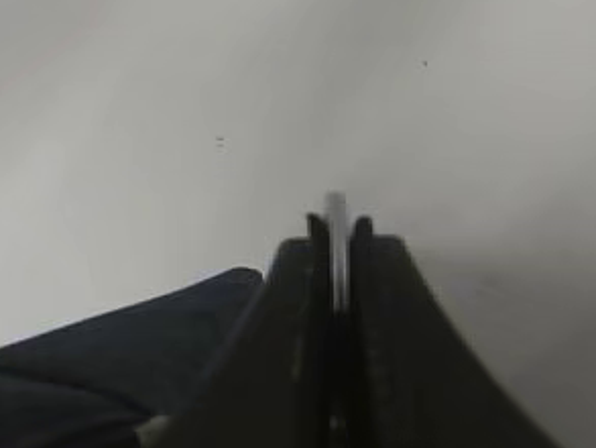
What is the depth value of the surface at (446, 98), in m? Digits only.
0.277
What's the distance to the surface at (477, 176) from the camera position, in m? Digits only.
0.264
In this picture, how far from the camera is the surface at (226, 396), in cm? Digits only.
8.6
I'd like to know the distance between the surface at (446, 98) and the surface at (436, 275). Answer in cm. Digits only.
5.0
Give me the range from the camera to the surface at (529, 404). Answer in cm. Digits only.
23.9
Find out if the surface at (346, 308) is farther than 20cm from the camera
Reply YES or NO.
NO
